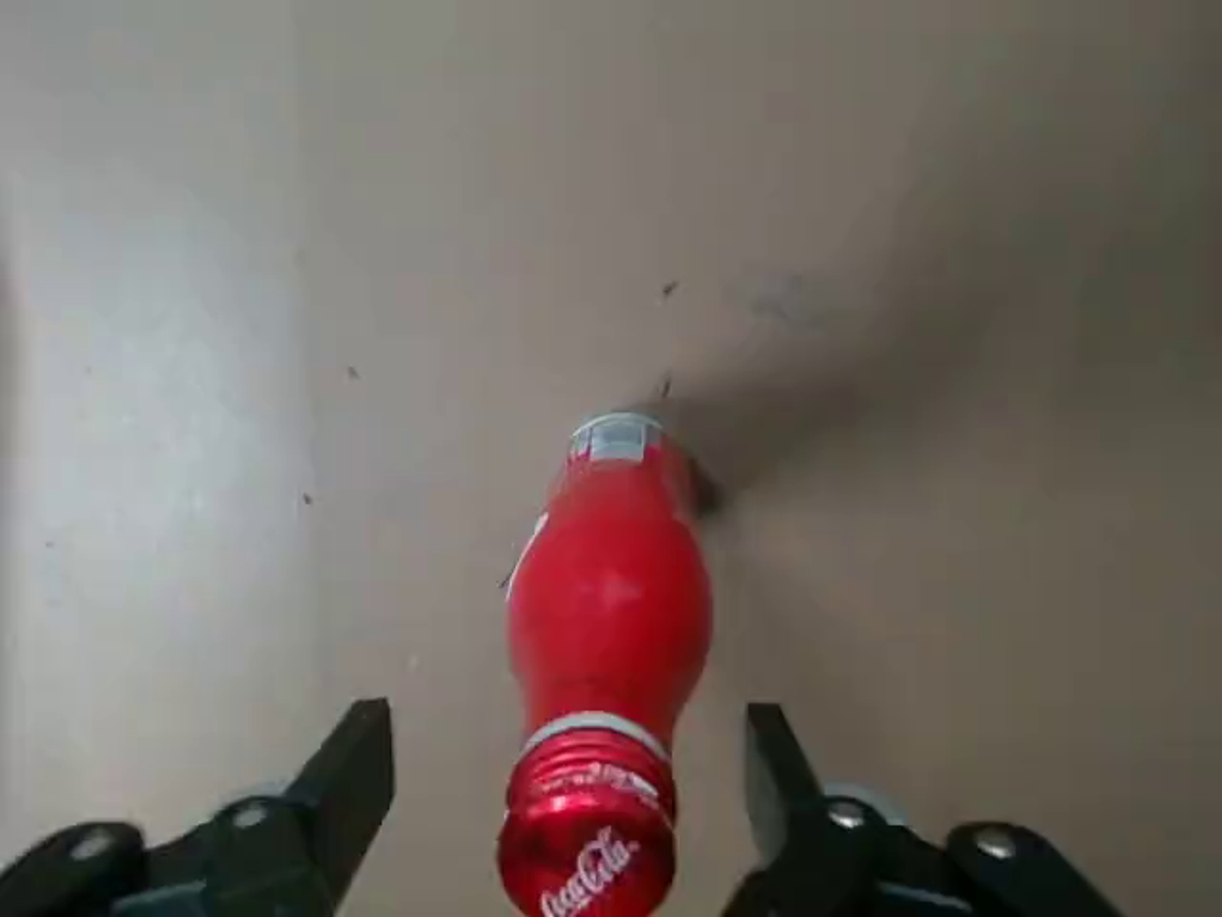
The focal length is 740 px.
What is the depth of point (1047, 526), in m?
0.28
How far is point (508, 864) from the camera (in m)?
0.11
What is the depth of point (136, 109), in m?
0.25
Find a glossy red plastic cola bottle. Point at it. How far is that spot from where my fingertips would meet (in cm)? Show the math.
Where the fingertips would meet: at (573, 721), depth: about 15.6 cm
Glossy red plastic cola bottle: at (608, 602), depth: about 15.4 cm
Ahead = object depth - fingertip depth = 15.4 - 15.6 = -0.2 cm
Right of the fingertips: about 0.7 cm
Down from the fingertips: about -2.5 cm
Distance = sqrt(ahead^2 + right^2 + down^2) = sqrt((-0.2)^2 + 0.7^2 + (-2.5)^2) = 2.6 cm
